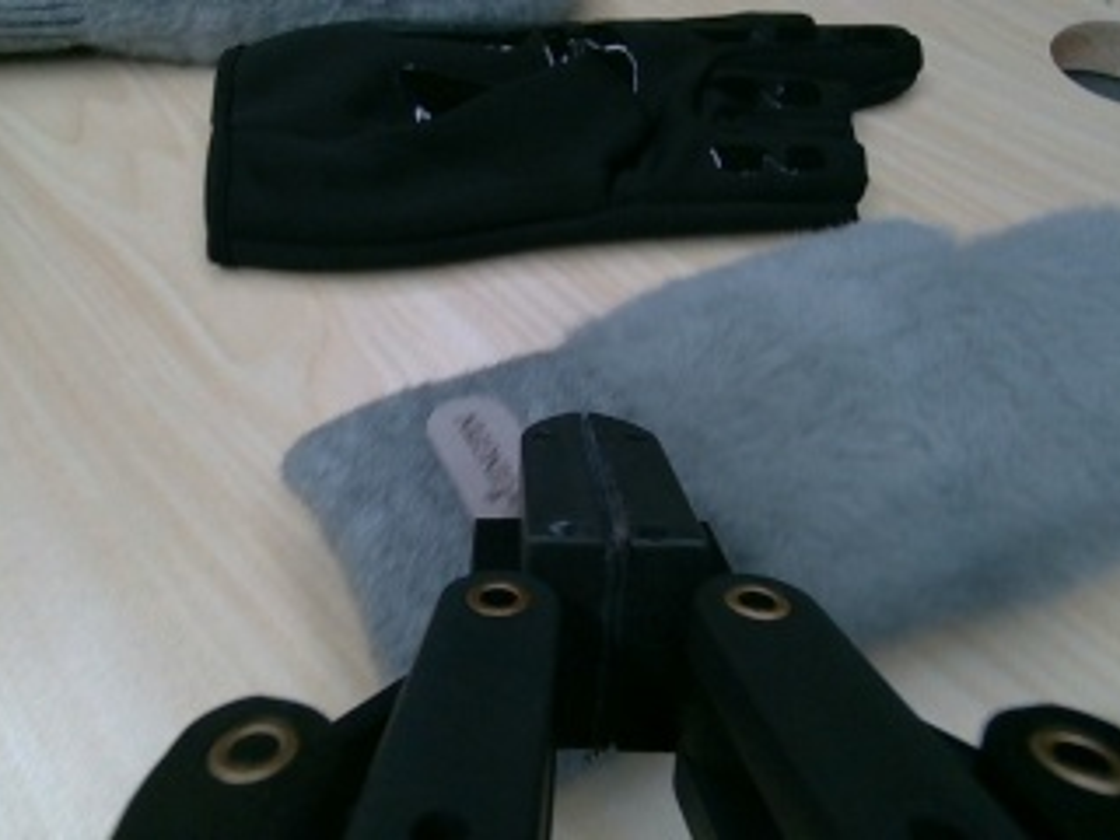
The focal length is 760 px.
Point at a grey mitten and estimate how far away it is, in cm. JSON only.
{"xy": [946, 414], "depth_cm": 15.2}
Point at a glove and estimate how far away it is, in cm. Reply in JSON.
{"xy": [428, 145], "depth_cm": 20.4}
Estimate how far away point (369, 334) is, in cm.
19.6
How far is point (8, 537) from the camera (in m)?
0.168
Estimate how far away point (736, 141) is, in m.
0.211
